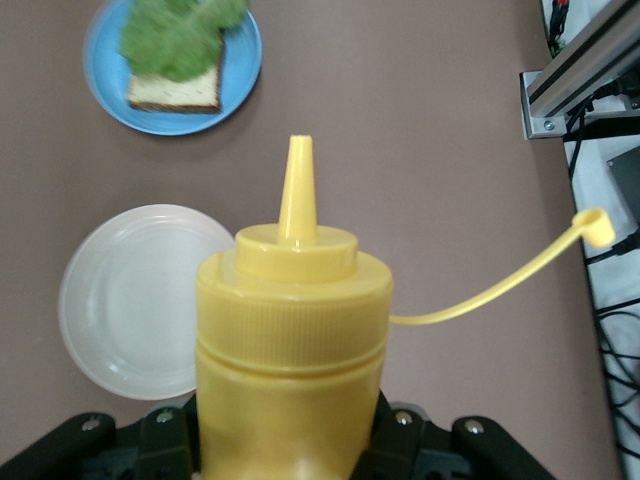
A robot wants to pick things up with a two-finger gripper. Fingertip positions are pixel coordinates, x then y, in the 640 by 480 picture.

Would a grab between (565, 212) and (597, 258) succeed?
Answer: Yes

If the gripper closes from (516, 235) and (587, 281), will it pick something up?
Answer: No

